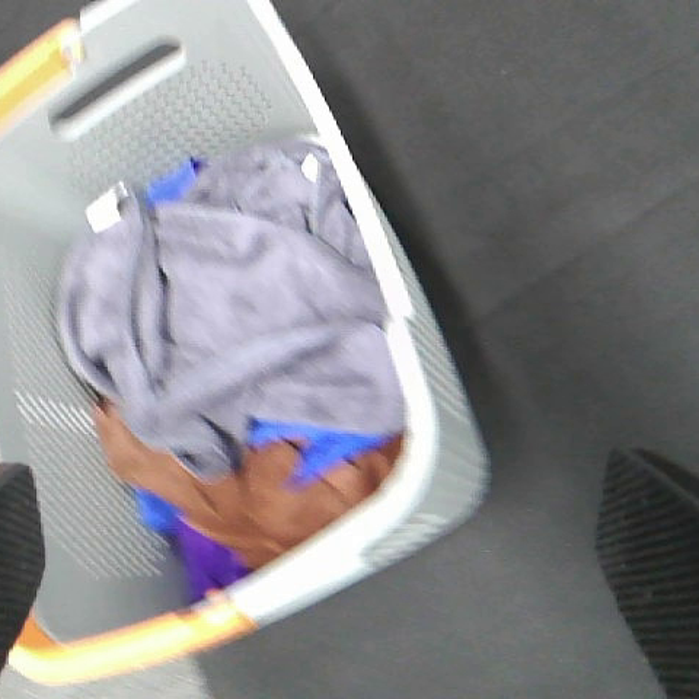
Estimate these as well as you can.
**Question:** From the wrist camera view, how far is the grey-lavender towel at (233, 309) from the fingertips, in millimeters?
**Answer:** Around 410 millimeters

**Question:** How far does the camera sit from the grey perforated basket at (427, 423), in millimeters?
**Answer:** Around 296 millimeters

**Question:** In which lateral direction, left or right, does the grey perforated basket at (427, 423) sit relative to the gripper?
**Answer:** Right

